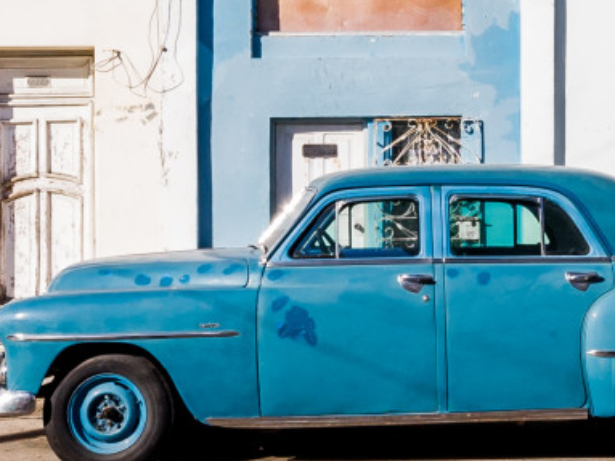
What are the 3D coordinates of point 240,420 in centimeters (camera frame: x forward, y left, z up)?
(625, 34, -98)

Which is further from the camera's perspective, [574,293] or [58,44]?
[58,44]

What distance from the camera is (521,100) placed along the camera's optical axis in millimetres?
10425

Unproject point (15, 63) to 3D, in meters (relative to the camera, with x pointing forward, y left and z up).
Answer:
(11.30, 2.64, 1.54)

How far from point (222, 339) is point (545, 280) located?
168 centimetres

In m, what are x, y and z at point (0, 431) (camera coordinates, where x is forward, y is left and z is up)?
(7.82, 1.90, -1.26)

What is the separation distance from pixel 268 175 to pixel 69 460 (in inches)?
190

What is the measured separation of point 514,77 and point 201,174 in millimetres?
2941

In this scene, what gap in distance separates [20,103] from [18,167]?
1.93 feet

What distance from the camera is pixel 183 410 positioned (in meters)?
6.43

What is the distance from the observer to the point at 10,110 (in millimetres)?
11340

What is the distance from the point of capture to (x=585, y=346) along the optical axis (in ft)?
19.5

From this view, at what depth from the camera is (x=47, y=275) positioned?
37.3ft

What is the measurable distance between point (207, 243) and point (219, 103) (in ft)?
4.15

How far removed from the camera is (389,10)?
10.8m

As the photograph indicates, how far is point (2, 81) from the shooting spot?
37.2ft

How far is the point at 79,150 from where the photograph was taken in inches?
442

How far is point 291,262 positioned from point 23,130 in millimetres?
5816

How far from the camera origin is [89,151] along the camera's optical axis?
1118 centimetres
